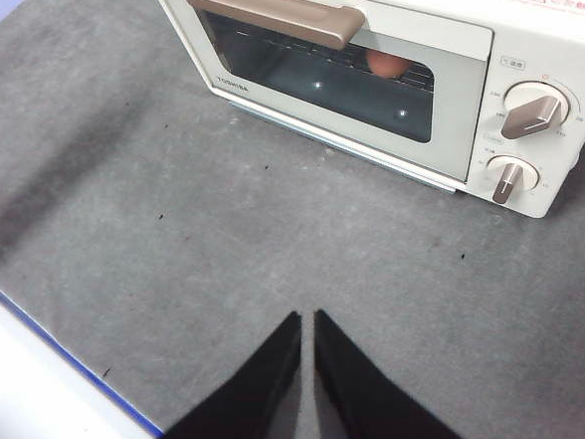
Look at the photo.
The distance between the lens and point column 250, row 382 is 8 centimeters.
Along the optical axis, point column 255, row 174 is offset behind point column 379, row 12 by 21 centimeters.
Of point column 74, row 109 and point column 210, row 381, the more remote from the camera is point column 74, row 109.
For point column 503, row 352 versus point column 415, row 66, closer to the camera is point column 415, row 66.
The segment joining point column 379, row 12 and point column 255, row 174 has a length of 24 centimeters.
